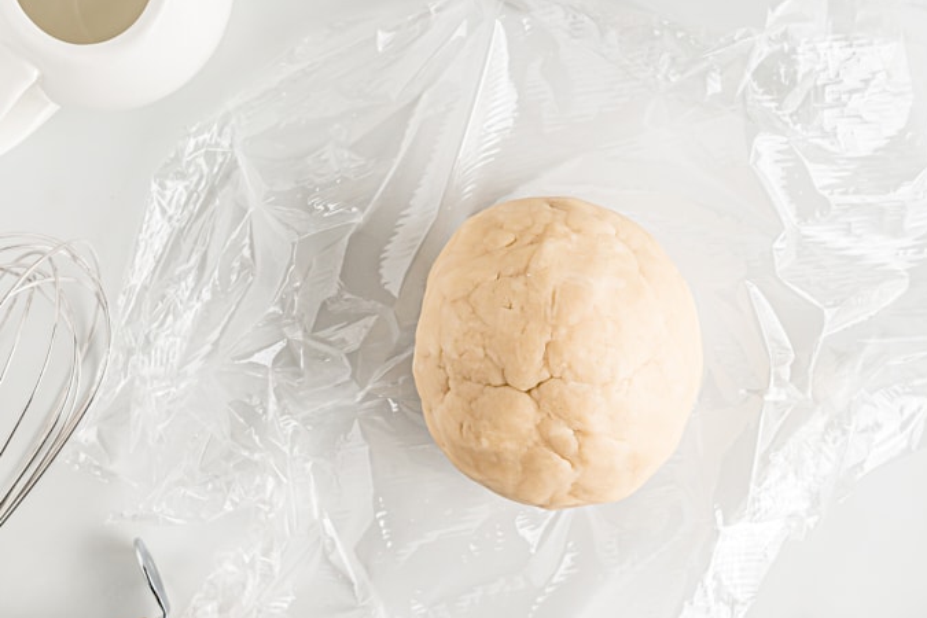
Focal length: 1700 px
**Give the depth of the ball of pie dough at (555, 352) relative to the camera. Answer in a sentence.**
The ball of pie dough at (555, 352) is at a depth of 55.6 centimetres.

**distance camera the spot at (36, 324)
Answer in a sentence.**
Relative to the camera, the spot at (36, 324) sits at a depth of 63.2 centimetres.

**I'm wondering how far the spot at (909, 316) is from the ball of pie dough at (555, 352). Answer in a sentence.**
Measured point to point, the ball of pie dough at (555, 352) and the spot at (909, 316) are 15.7 centimetres apart.

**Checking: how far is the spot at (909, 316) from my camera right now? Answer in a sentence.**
The range from the camera to the spot at (909, 316) is 63.9 centimetres.

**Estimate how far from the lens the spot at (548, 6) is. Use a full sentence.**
The camera's distance to the spot at (548, 6) comes out to 62.9 centimetres.

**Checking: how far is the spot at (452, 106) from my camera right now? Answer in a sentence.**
Looking through the camera, the spot at (452, 106) is about 63.4 centimetres away.

